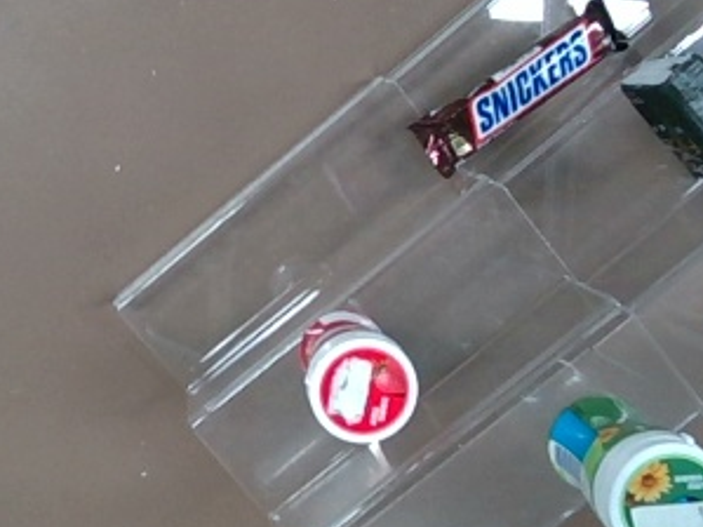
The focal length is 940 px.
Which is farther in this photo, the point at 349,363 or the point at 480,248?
the point at 480,248

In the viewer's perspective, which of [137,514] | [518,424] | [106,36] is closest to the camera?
[518,424]

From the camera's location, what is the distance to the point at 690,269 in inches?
23.69

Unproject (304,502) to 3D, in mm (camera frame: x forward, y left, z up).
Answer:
(583, 30, -148)

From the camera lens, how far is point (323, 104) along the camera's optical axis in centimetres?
59.9

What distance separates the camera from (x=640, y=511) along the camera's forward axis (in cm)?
40.1

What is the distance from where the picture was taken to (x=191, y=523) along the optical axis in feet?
2.050

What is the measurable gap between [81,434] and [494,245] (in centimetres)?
30.0

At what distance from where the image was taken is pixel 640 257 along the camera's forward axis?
0.623 meters

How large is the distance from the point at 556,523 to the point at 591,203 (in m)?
0.201

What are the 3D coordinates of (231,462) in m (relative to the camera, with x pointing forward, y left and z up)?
(0.600, 0.077, -0.129)

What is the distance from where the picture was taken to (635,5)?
0.603 meters

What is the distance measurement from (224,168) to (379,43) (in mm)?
126

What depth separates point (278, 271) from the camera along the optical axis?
1.984ft

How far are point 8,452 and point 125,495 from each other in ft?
0.278

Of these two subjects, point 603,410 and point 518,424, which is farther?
point 518,424

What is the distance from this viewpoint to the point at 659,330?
607 millimetres

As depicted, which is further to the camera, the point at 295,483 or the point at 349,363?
the point at 295,483

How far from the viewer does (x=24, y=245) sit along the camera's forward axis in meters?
0.589

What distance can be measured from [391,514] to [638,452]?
17.5 cm

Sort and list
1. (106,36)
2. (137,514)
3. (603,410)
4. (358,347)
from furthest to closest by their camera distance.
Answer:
(137,514) → (106,36) → (603,410) → (358,347)

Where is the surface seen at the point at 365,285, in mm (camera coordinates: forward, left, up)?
(609, -8, -14)

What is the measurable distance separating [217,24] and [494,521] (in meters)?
0.341
